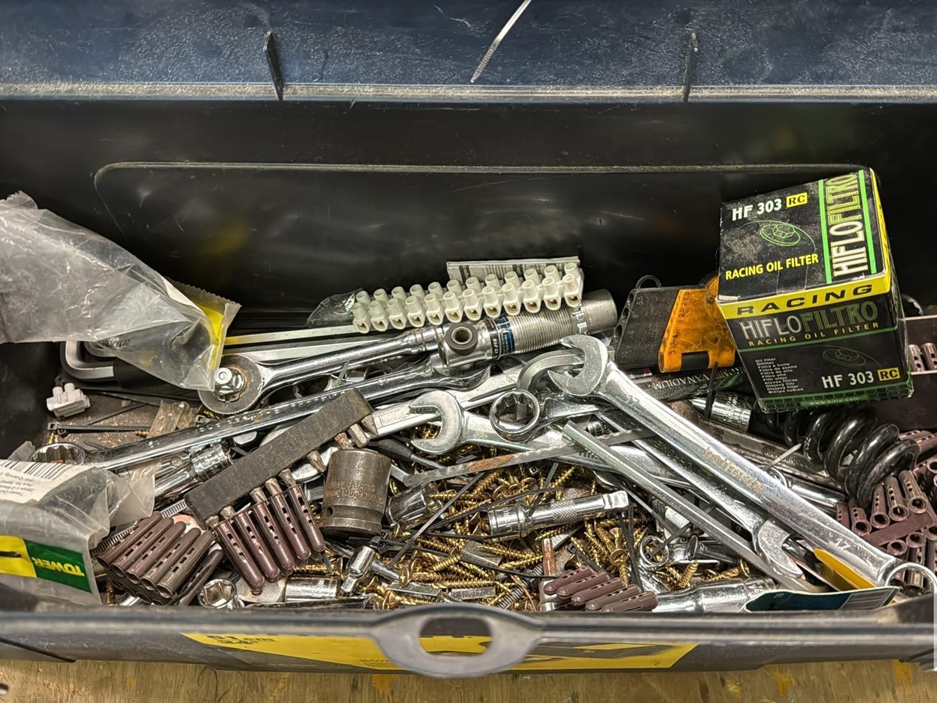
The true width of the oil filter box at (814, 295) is 70 millimetres.
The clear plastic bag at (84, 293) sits 453 millimetres from the camera.
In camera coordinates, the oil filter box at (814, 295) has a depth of 410 millimetres.
